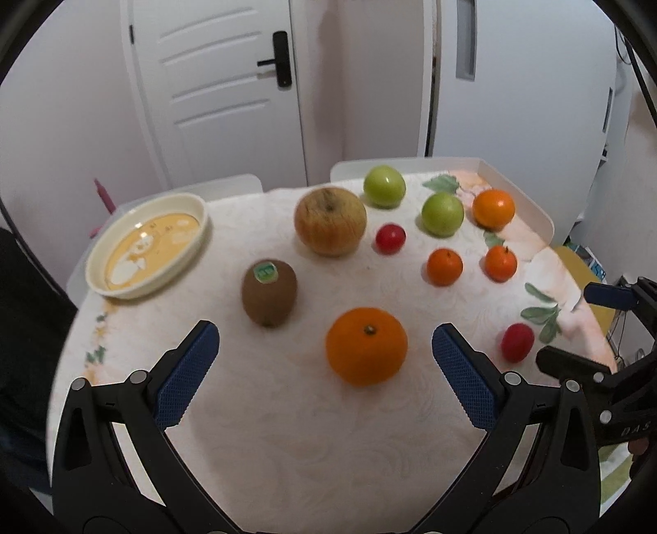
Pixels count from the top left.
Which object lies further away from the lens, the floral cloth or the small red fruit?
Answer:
the small red fruit
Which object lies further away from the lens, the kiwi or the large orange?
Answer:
the kiwi
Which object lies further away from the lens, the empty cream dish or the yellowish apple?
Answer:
the empty cream dish
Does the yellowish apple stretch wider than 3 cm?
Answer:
yep
